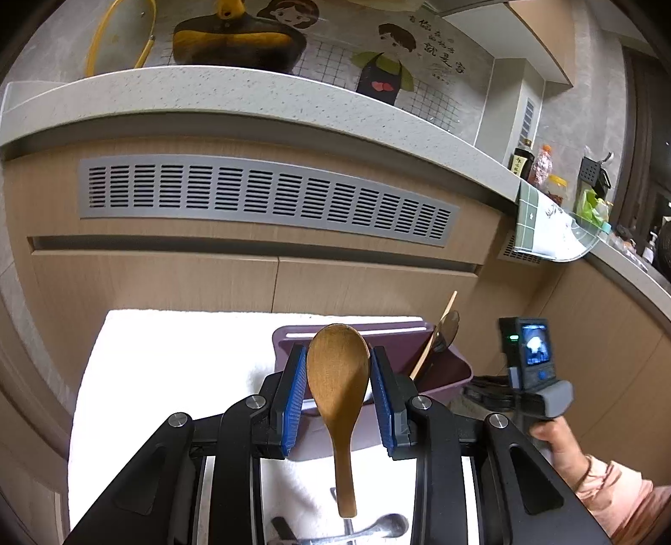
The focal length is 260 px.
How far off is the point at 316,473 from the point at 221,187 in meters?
0.334

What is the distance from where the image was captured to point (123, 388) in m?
0.200

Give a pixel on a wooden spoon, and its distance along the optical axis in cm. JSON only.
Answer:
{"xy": [337, 377], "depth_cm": 11.3}

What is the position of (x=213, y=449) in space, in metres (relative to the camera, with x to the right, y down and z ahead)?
(-0.039, 0.055, 0.062)

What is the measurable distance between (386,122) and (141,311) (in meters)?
0.433

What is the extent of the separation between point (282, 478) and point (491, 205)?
55.6cm

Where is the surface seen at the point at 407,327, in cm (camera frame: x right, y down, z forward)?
(7.8, 6.0, 27.4)

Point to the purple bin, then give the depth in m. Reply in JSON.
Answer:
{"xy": [446, 374], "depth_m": 0.255}

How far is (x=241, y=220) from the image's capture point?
31.6cm

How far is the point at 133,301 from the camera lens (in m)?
0.307

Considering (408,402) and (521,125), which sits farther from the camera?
(521,125)

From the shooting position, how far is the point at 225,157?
26.9 centimetres

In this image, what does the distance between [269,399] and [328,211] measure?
298mm

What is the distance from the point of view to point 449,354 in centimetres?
25.6

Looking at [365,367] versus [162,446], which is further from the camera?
[365,367]

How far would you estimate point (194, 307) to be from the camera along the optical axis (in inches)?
13.82

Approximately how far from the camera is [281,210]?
12.88 inches

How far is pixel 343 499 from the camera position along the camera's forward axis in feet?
0.290

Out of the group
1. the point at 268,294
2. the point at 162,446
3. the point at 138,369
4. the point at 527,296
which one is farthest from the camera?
the point at 527,296
